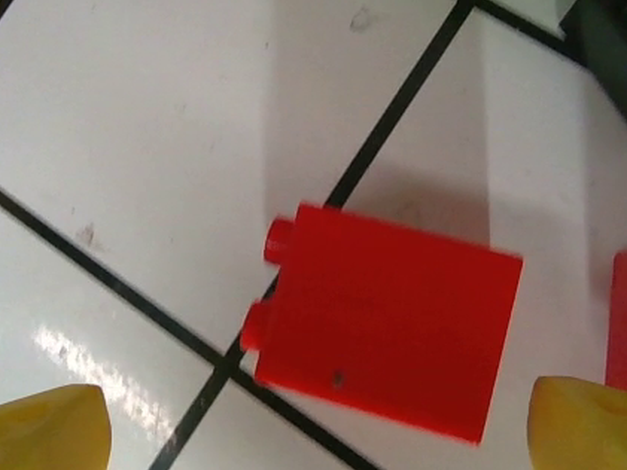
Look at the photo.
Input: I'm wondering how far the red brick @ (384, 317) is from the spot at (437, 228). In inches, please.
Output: About 1.1 inches.
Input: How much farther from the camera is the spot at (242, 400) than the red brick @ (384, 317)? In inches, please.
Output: About 0.9 inches.
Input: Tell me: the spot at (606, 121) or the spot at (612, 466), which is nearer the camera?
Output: The spot at (612, 466).
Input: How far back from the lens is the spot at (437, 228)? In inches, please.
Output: About 5.1 inches.
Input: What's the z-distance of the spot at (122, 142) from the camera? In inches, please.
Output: About 5.5 inches.
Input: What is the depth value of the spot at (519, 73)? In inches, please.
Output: About 5.1 inches.
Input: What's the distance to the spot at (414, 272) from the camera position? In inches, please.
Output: About 4.3 inches.
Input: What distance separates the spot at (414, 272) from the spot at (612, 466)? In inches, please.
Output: About 1.8 inches.
